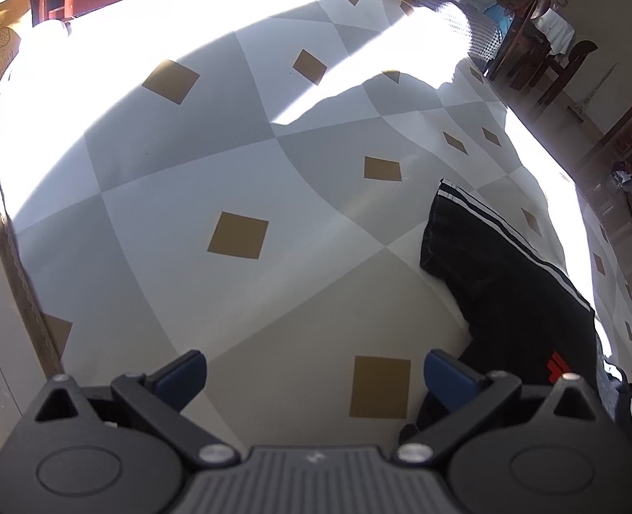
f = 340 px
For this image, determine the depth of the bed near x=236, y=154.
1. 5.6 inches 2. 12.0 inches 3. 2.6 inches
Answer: 2. 12.0 inches
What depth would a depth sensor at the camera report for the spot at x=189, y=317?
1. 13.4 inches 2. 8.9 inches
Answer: 2. 8.9 inches
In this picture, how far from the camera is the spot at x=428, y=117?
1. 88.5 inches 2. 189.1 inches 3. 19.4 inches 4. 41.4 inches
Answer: 3. 19.4 inches
